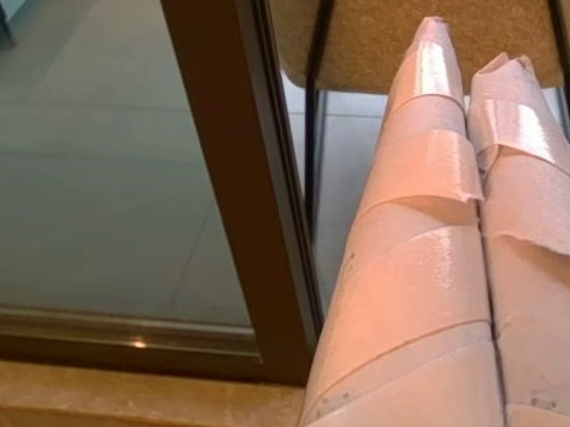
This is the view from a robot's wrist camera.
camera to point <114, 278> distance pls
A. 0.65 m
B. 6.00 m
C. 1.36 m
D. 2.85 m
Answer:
C.
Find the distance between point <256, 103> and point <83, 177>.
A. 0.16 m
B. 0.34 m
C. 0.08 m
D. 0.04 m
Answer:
B.
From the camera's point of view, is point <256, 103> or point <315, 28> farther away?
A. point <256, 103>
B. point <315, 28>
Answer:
B.
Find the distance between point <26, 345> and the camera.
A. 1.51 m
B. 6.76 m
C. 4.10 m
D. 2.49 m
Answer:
A.
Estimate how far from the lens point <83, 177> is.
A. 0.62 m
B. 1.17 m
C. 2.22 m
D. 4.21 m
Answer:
B.
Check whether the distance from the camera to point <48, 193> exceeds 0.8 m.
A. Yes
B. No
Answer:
A.
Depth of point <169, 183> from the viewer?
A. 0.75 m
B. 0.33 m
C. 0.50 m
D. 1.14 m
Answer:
D.
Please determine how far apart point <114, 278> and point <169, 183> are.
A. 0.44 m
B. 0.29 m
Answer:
B.
